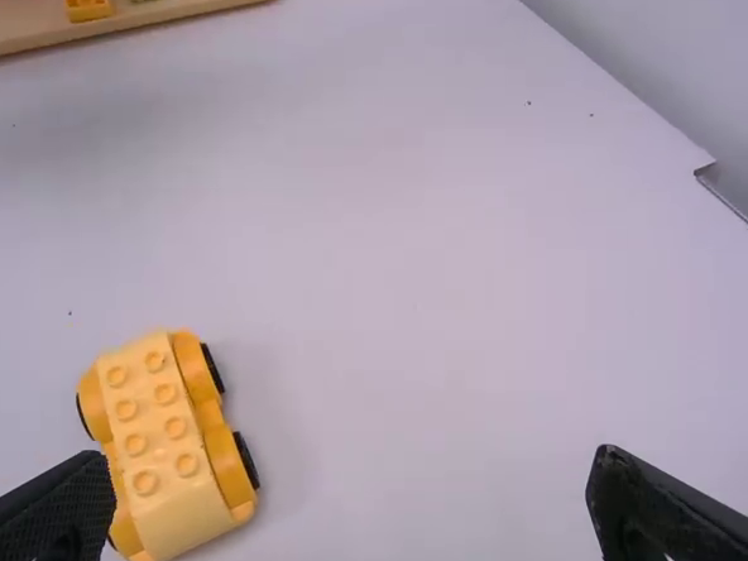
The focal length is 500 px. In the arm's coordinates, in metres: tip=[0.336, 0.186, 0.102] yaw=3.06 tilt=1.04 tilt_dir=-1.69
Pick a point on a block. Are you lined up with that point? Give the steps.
Block: pixel (185, 482)
Going straight down, the gripper lands at: (333, 557)
Gap right in the picture: about -0.057 m
Gap up in the picture: about 0.020 m
Picture right, in the arm's axes = (cos(yaw), sin(yaw)) = (cos(3.06), sin(3.06)) = (-0.997, 0.082)
Picture up, in the arm's axes = (-sin(yaw), cos(yaw)) = (-0.082, -0.997)
Move = gap right * picture right + gap up * picture up = -0.057 * (-0.997, 0.082) + 0.020 * (-0.082, -0.997) = (0.055, -0.025) m
Goal = tip + move = (0.336, 0.186) + (0.055, -0.025) = (0.391, 0.161) m
Length of the move = sqrt(0.055^2 + (-0.025)^2) = 0.060 m
Lined up (within 0.02 m)? 0.060 >= 0.02, so no
